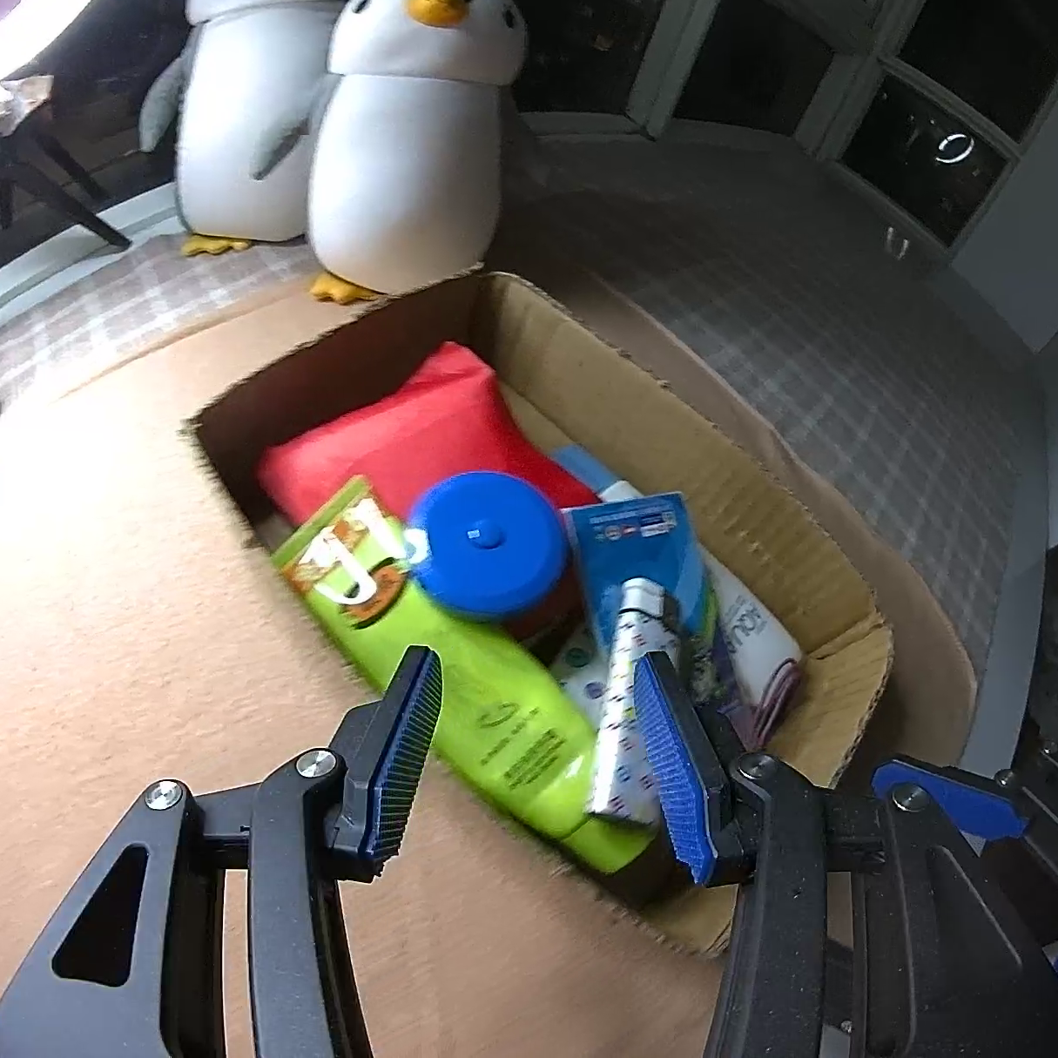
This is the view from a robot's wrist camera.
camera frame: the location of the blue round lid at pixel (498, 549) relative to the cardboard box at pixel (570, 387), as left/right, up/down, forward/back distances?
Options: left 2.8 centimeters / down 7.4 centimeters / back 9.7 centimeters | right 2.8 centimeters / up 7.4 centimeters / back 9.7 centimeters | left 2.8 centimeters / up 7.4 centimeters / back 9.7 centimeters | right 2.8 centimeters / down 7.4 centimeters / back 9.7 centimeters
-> left 2.8 centimeters / down 7.4 centimeters / back 9.7 centimeters
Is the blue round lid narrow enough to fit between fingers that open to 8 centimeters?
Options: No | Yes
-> Yes
